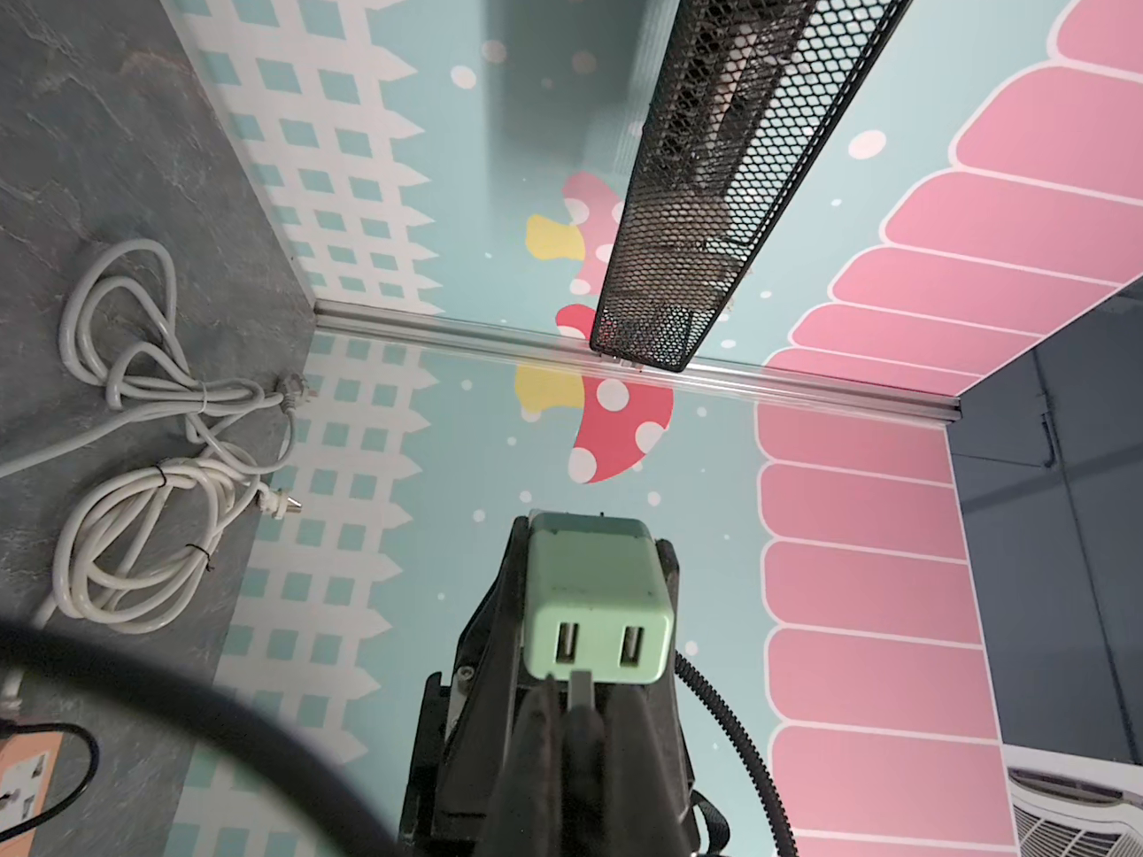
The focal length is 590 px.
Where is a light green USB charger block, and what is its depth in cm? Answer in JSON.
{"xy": [598, 605], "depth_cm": 16.3}
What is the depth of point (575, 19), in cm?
44.0
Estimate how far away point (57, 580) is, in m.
0.354
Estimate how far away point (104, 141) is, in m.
0.364
